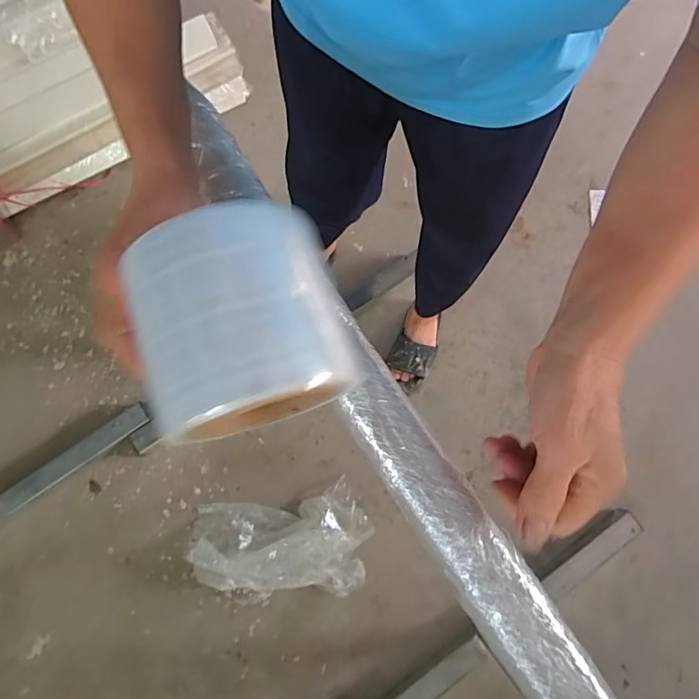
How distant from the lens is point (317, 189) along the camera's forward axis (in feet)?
2.719

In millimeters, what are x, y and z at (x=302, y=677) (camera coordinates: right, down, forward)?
(-92, 638, 935)

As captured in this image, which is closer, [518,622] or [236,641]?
[518,622]

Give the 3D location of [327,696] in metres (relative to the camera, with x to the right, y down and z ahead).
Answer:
(-0.041, 0.665, 0.922)

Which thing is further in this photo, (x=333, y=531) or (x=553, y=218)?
(x=553, y=218)

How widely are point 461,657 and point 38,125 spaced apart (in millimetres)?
1402

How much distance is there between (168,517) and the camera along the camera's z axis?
1040 millimetres

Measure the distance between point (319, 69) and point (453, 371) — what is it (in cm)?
73.3

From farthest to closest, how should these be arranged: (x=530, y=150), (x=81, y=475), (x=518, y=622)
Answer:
(x=81, y=475) > (x=530, y=150) > (x=518, y=622)

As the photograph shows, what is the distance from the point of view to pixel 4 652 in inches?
37.49

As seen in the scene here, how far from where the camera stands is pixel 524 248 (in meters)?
1.224

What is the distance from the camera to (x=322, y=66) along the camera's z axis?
57.2cm

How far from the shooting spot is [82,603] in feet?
3.220

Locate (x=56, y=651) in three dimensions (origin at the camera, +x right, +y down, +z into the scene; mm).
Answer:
(-579, 597, 951)

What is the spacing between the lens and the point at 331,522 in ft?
3.234

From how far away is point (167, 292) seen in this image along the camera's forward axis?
0.246m

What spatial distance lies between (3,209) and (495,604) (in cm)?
132.9

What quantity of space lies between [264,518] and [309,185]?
0.681 m

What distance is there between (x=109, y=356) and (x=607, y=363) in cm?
113.6

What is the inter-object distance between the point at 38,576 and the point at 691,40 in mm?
1289

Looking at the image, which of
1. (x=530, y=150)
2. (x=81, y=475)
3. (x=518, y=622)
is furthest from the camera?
(x=81, y=475)

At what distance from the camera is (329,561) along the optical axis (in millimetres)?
1001

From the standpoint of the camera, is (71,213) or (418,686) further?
(71,213)
